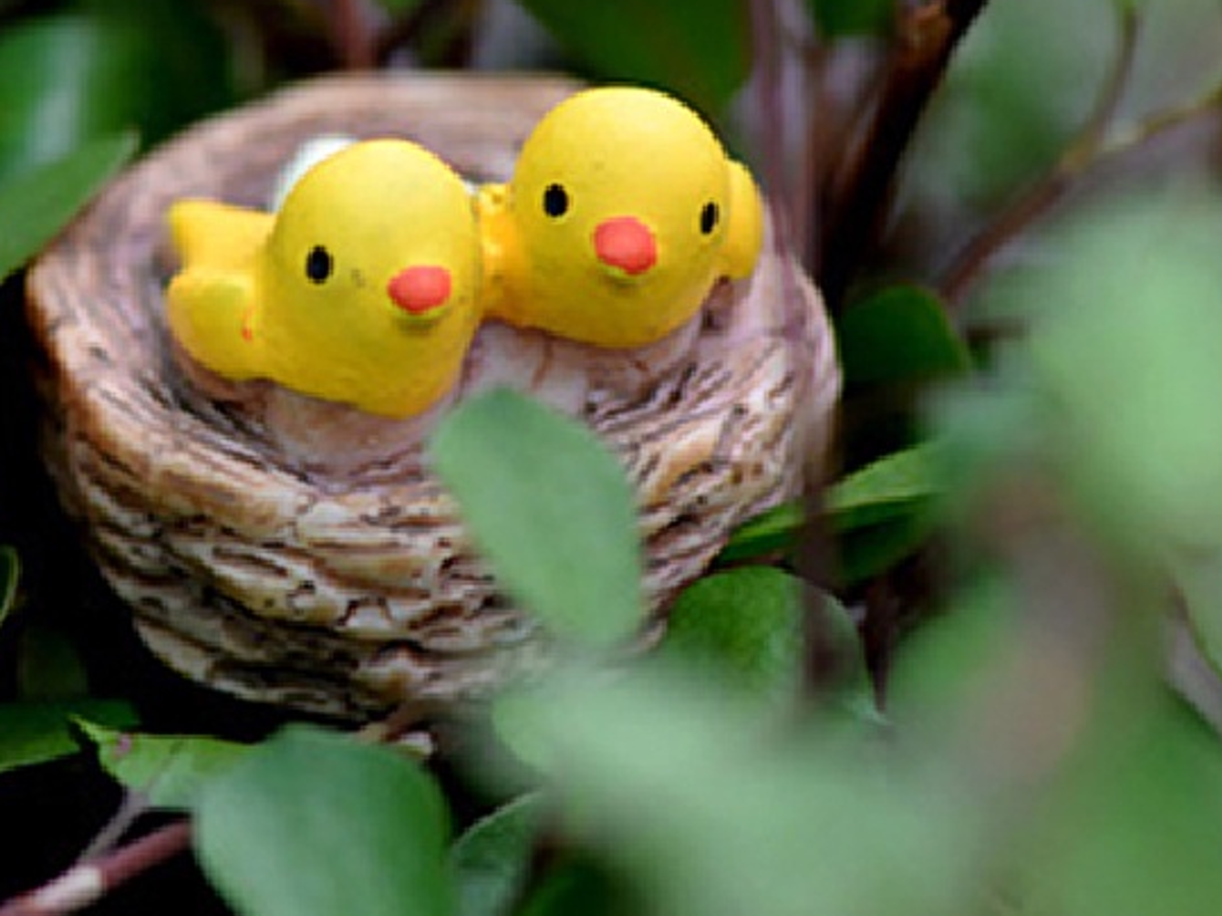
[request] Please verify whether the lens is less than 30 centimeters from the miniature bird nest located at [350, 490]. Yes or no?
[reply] Yes
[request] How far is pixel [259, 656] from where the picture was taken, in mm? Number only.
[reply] 147
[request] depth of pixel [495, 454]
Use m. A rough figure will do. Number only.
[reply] 0.13
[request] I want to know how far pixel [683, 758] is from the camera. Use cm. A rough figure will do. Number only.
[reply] 11
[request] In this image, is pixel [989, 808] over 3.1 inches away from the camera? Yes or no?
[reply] Yes
